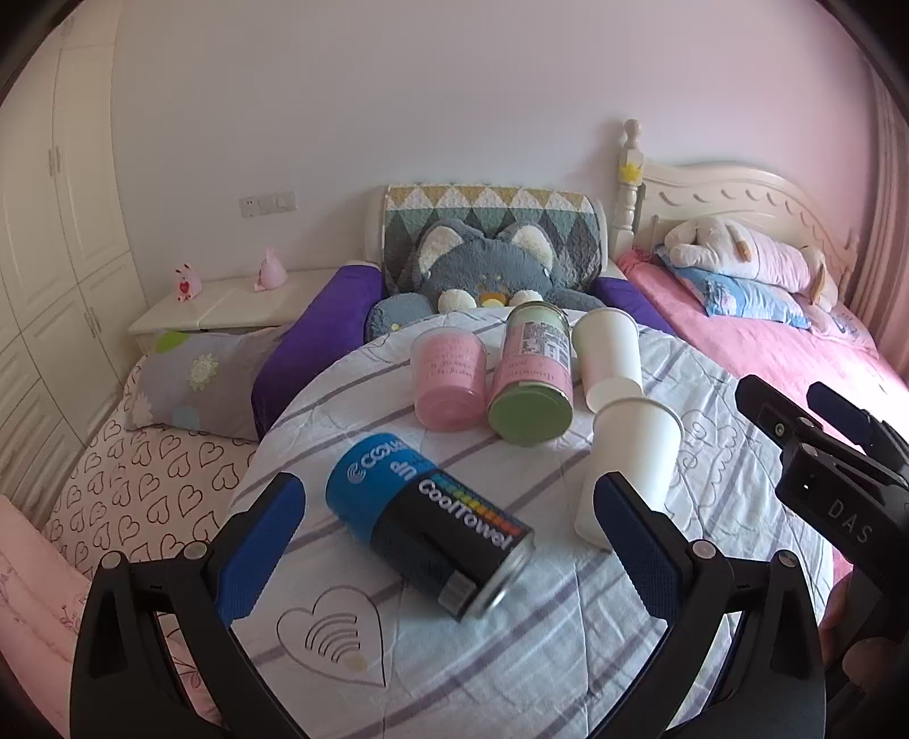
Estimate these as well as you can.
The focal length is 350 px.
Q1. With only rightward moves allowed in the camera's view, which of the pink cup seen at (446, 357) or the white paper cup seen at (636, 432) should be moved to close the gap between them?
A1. The pink cup

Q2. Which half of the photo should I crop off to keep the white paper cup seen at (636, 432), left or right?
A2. Left

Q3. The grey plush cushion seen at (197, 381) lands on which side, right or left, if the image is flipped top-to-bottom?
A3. Left

